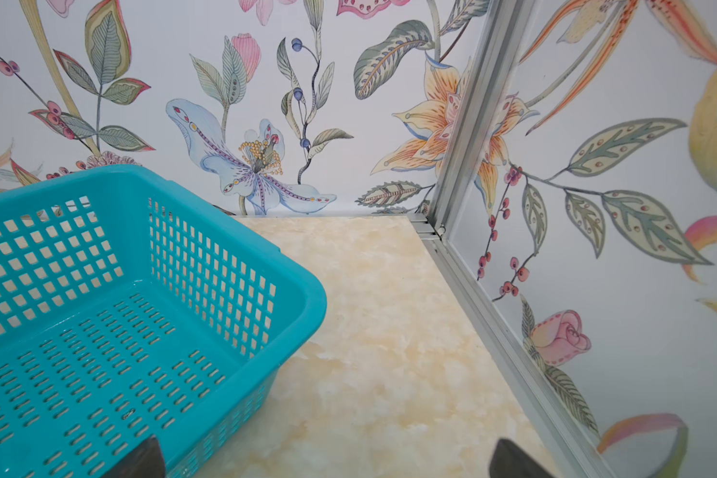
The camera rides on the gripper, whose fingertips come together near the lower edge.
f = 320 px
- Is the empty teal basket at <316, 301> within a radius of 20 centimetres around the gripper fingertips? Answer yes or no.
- yes
